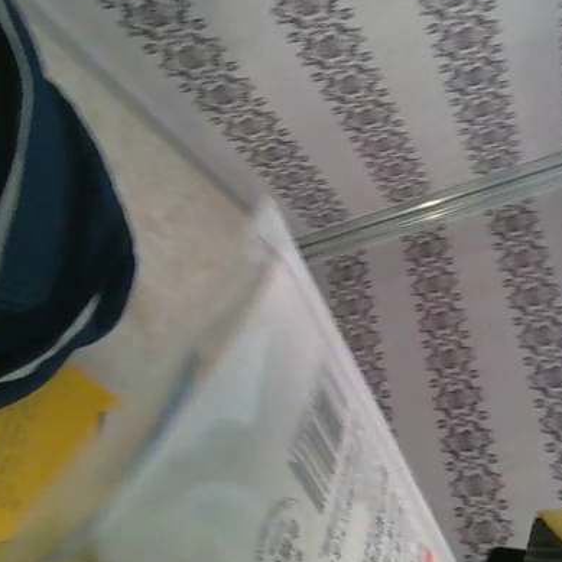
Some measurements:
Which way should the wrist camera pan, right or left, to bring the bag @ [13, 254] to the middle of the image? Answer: left
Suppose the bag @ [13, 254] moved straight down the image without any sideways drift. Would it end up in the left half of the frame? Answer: yes
